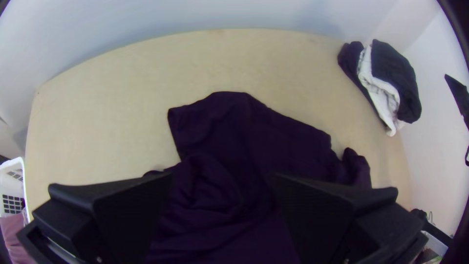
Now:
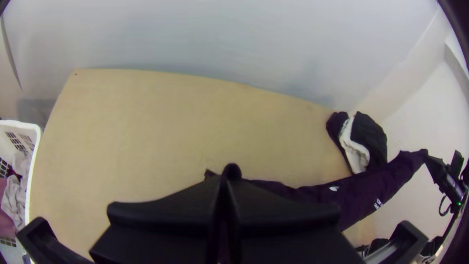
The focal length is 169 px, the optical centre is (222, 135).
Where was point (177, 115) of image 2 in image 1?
[126, 94]
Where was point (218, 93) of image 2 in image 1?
[177, 50]
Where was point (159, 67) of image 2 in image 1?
[108, 47]
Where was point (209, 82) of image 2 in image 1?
[166, 40]
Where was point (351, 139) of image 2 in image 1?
[373, 75]
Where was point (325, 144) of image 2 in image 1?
[341, 85]
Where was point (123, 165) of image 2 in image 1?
[83, 173]
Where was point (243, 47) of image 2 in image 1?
out of view
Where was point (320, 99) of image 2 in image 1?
[324, 30]
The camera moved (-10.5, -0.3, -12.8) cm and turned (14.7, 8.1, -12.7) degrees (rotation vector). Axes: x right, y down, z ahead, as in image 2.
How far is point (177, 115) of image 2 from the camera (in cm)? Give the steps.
Match in image 1: (126, 94)
Lens distortion: too large to triangulate
Depth by eye ≈ 40.8 cm
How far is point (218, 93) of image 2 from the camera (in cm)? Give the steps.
Match in image 1: (177, 50)
Lens distortion: too large to triangulate
Depth by eye ≈ 49.5 cm
